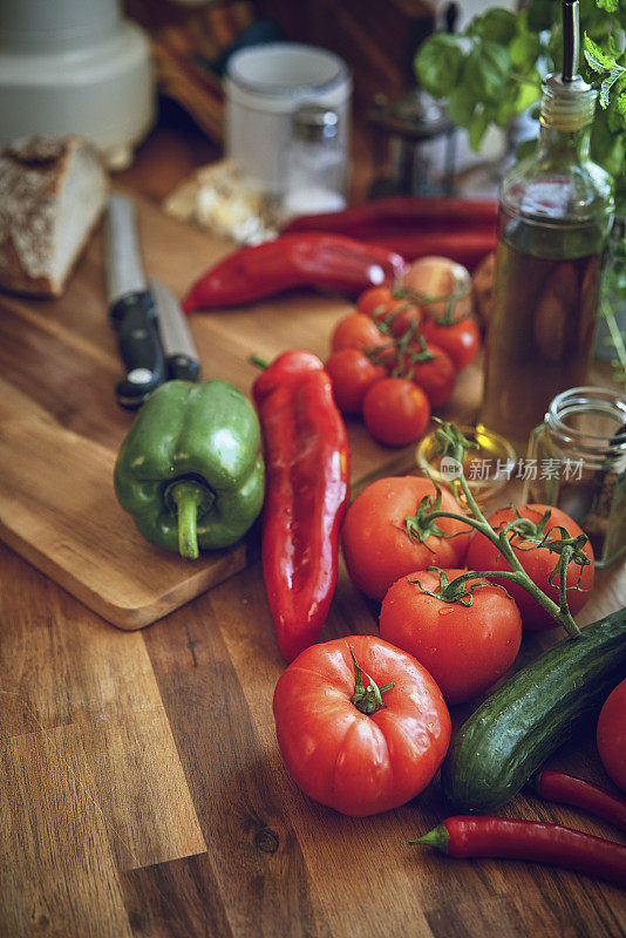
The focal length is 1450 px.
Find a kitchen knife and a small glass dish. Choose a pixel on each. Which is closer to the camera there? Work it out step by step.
Kitchen knife: pixel (130, 307), depth ≈ 97.1 cm
Small glass dish: pixel (475, 463), depth ≈ 84.7 cm
Depths: 84.7 < 97.1
Closer: small glass dish
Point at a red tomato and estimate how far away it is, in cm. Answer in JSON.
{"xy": [355, 736], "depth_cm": 65.9}
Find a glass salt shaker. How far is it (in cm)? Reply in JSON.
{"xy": [315, 163], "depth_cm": 112.5}
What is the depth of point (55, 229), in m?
1.011
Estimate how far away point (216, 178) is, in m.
1.140
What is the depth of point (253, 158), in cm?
112.6
